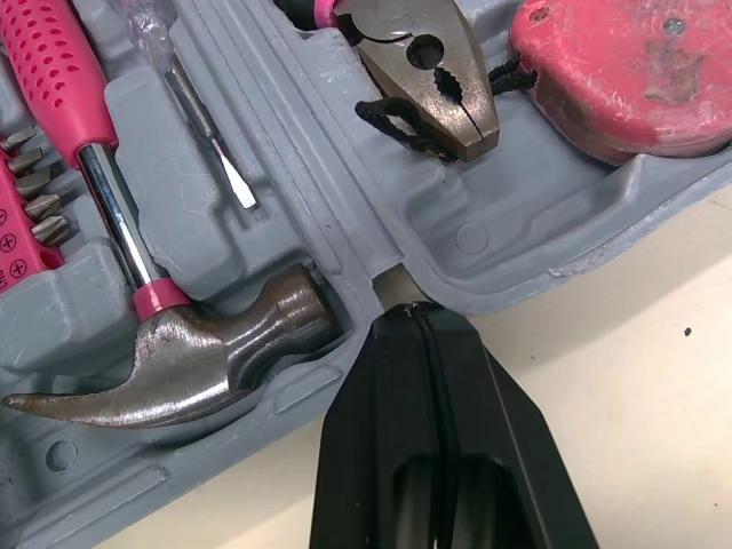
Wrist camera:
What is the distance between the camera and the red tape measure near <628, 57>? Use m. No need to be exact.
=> 0.10m
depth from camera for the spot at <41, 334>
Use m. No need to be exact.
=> 0.11m
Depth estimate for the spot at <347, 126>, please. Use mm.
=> 113mm
